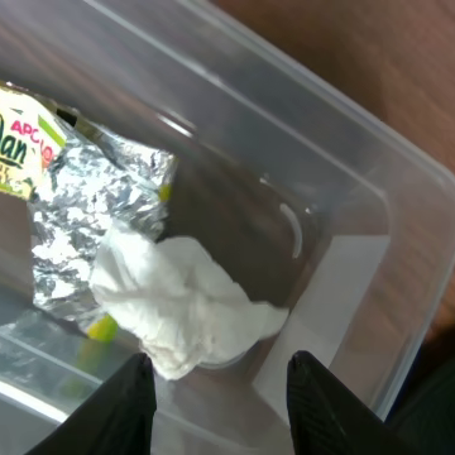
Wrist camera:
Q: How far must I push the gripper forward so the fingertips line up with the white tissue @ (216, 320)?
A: Approximately 3.3 inches.
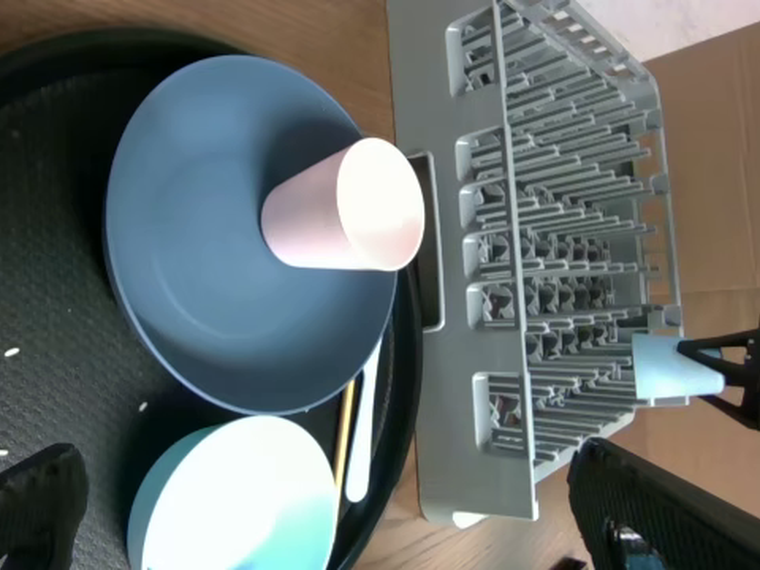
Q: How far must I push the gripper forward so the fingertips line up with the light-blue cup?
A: Approximately 5.8 inches.
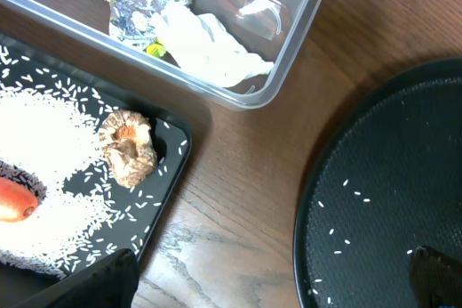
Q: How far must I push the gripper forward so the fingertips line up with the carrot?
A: Approximately 4.7 inches.
